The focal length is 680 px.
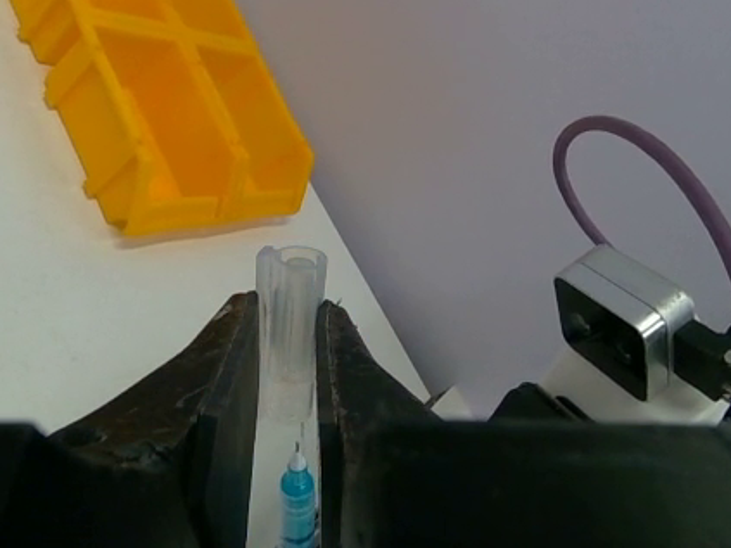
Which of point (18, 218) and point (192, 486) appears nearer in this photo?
point (192, 486)

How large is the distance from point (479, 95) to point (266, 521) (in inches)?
19.54

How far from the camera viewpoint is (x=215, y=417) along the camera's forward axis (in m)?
0.083

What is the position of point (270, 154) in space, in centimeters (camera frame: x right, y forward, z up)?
(-10.3, 72.2, 12.9)

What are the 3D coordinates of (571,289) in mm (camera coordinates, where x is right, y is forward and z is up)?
(70, 238, -5)

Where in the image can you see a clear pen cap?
(289, 318)

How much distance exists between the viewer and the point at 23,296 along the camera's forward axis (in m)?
0.456

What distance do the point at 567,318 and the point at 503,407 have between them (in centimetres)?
3.9

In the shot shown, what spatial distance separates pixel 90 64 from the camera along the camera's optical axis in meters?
0.518

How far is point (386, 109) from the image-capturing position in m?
0.815

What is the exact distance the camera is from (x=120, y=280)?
1.739 ft

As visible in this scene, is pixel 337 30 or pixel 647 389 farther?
pixel 337 30

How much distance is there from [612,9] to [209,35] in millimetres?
404

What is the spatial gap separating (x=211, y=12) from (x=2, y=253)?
15.72 inches

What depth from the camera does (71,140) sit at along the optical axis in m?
0.554

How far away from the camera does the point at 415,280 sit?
0.843 meters

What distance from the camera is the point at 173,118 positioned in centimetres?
62.6

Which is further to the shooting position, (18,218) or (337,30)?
(337,30)
